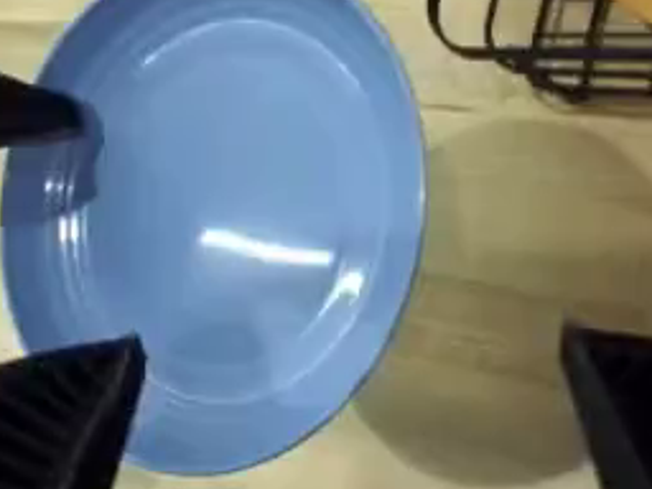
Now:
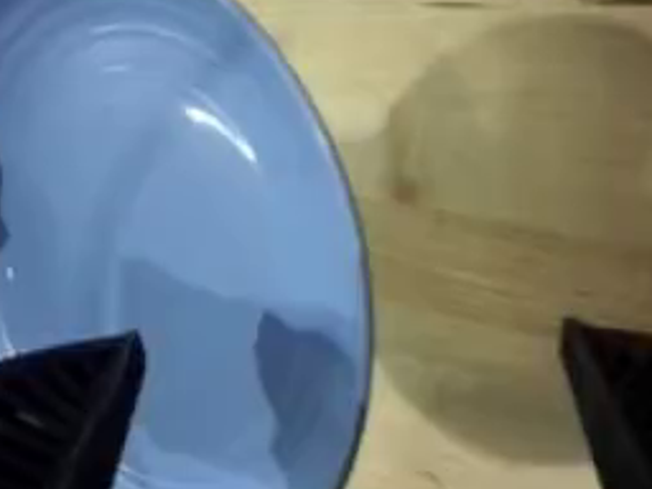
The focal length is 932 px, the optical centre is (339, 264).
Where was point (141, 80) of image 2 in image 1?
[246, 65]
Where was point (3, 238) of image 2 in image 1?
[93, 196]
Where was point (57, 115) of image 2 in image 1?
[166, 91]
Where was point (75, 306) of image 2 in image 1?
[148, 248]
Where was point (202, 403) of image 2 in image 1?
[256, 318]
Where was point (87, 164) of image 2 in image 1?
[184, 131]
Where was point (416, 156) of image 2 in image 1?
hidden
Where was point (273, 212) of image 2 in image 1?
[343, 159]
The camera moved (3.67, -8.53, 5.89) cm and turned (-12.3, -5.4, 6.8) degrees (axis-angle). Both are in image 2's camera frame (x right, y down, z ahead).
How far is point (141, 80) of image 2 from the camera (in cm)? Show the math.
In image 1: (246, 65)
Lens distortion: small
Corrected for the turn = (246, 65) rotated by (12.3, 5.4, -6.8) degrees = (294, -147)
Disparity in y = -147 - 80 = -227 px
Pixels from centre = -147 - 264 = -411 px
Depth = (focal length × move down - pixels from centre × move ahead) / disparity = (932 × (-8.53) - (-411) × 5.89) / (-227) = (-7949.96 - (-2420.79)) / (-227) = -5529.17 / (-227) = 24.4 cm
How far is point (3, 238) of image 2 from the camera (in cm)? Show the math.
In image 1: (93, 196)
Lens distortion: small
Corrected for the turn = (93, 196) rotated by (12.3, 5.4, -6.8) degrees = (160, 18)
Disparity in y = 18 - 238 = -220 px
Pixels from centre = 18 - 264 = -246 px
Depth = (focal length × move down - pixels from centre × move ahead) / disparity = (932 × (-8.53) - (-246) × 5.89) / (-220) = (-7949.96 - (-1448.94)) / (-220) = -6501.02 / (-220) = 29.6 cm
